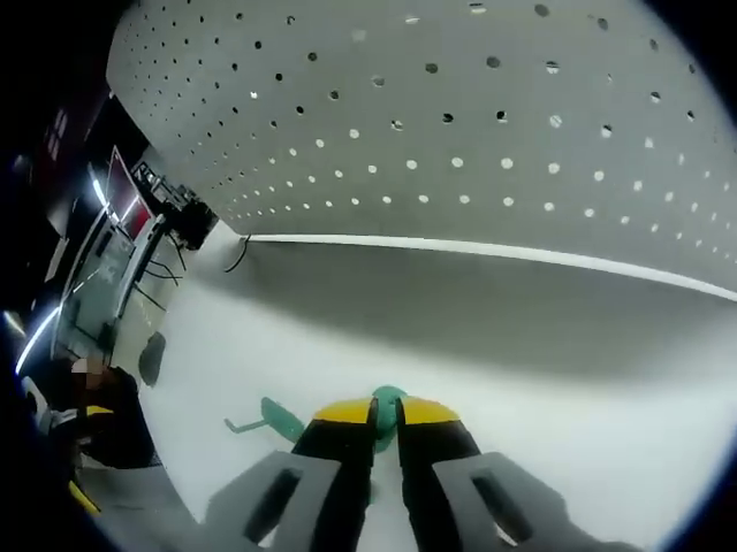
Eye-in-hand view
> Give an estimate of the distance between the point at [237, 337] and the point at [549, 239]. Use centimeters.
They're about 28.5 cm apart.
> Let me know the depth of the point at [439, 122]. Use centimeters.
That's 9.3 cm.
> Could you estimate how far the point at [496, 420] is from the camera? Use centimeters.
I'd estimate 10.8 cm.
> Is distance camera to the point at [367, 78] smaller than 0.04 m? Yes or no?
No.
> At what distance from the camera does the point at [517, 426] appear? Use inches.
Close to 4.0 in.
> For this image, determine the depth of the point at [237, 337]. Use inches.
Roughly 8.6 in.
